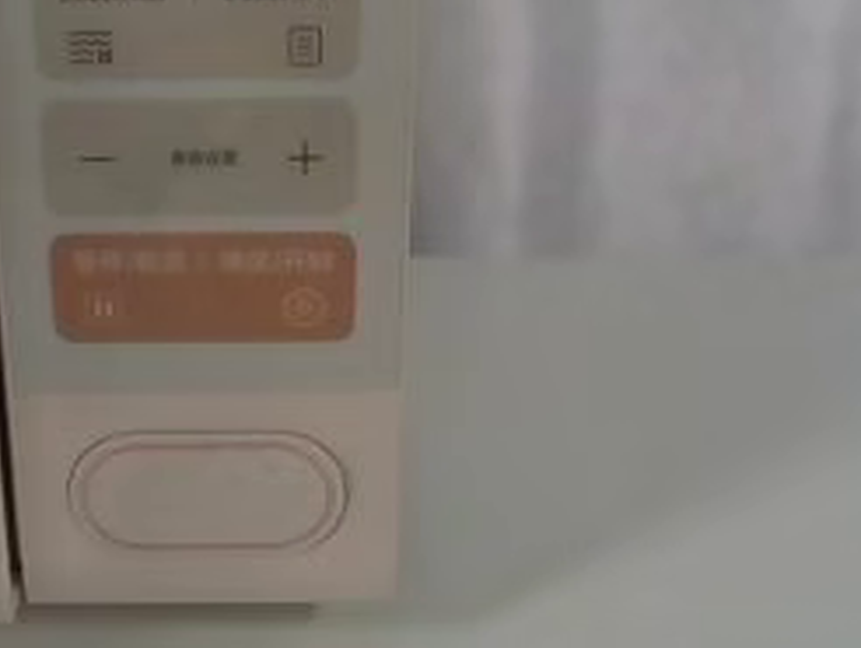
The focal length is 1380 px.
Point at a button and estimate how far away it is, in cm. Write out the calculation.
Pixel: (211, 495)
Endpoints: (68, 492), (348, 492)
Size in the image = 348 - 68 = 280 px
Physical size ≈ 5.8 cm
Depth = focal length * physical size / size in the image = 1380 * 5.8 / 280 = 28.6 cm
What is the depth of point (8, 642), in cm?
30.6
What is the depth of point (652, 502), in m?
0.357
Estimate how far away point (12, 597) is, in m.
0.299
